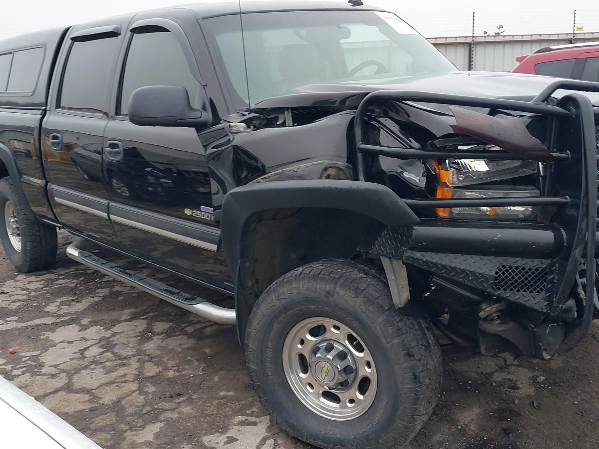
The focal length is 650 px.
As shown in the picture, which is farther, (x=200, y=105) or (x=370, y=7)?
(x=370, y=7)

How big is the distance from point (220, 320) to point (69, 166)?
1883mm

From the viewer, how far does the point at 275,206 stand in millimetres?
2696

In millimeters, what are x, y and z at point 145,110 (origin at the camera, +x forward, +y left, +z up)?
(3002, 699, 522)

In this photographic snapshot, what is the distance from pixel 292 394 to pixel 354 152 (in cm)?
110

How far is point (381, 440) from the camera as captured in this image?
257 cm

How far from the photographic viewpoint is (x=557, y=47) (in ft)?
25.8

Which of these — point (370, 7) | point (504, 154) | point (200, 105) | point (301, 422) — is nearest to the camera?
point (504, 154)

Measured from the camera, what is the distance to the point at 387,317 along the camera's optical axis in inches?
97.2

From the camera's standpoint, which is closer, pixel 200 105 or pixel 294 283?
pixel 294 283

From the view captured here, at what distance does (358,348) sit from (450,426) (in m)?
0.67

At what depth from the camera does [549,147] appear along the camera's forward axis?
7.79 feet

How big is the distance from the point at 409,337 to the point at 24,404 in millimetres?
1335

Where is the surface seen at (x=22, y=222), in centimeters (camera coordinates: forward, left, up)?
(549, 229, 1)

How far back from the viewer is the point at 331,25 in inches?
150

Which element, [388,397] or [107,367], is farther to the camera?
[107,367]

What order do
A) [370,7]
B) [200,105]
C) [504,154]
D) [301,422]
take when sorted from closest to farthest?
[504,154]
[301,422]
[200,105]
[370,7]

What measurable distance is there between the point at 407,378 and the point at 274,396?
0.70 metres

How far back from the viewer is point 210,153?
10.4 ft

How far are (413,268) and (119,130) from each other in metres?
2.10

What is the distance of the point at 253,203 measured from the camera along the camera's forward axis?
9.13ft

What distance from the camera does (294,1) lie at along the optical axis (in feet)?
13.1

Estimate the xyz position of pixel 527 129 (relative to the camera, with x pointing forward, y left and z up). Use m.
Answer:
(2.42, -0.86, 0.36)
